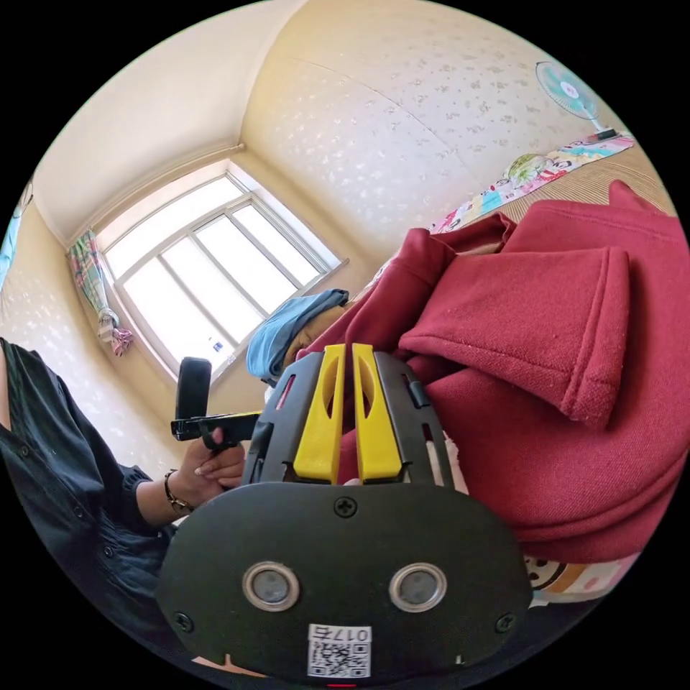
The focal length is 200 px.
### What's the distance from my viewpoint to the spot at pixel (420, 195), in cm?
about 136.6 cm

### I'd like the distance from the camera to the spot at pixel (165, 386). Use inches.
about 55.4 in

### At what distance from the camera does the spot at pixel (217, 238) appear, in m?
about 1.826 m

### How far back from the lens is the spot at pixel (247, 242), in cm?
about 198.9 cm

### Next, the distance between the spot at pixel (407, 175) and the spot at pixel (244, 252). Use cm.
about 185.8 cm

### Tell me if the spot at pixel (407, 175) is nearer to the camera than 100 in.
yes

